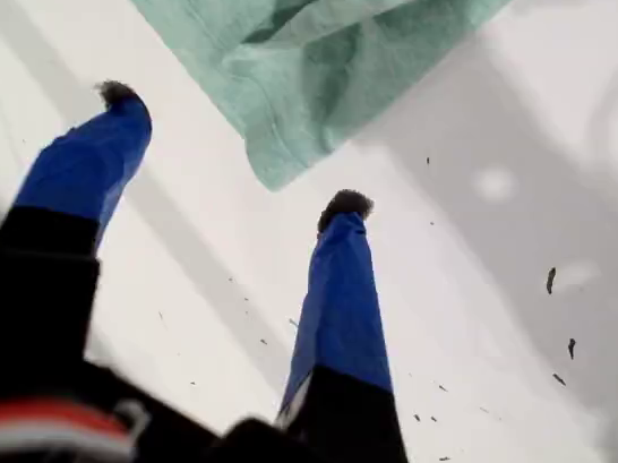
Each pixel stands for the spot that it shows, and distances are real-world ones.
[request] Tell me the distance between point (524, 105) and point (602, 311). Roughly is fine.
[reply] I'd say 0.08 metres.
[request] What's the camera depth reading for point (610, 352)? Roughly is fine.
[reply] I'd say 0.20 metres.
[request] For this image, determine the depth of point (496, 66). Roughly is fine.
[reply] I'd say 0.18 metres.
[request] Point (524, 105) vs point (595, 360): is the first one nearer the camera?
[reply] yes
